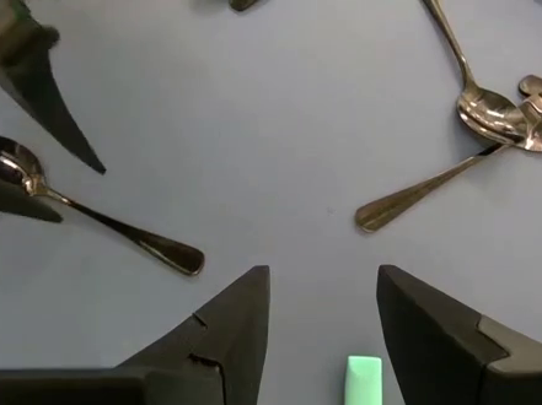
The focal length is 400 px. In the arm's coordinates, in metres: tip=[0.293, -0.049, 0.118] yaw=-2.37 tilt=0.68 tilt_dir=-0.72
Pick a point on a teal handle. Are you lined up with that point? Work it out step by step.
Teal handle: pixel (361, 395)
Where the gripper would land if lowered straight down: (330, 321)
Offset right in the image ≈ 0.015 m
Offset up in the image ≈ -0.039 m
Image right, in the arm's axes = (cos(yaw), sin(yaw)) = (cos(-2.37), sin(-2.37)) = (-0.717, -0.697)
Image up, in the arm's axes = (-sin(yaw), cos(yaw)) = (0.697, -0.717)
Move = offset right · image right + offset up · image up = 0.015 · (-0.717, -0.697) + (-0.039) · (0.697, -0.717) = (-0.038, 0.018) m
New position = tip + move = (0.293, -0.049) + (-0.038, 0.018) = (0.255, -0.031) m
Length of the move = √((-0.038)² + 0.018²) = 0.042 m
Lined up (within 0.02 m)? 0.042 ≥ 0.02, so no
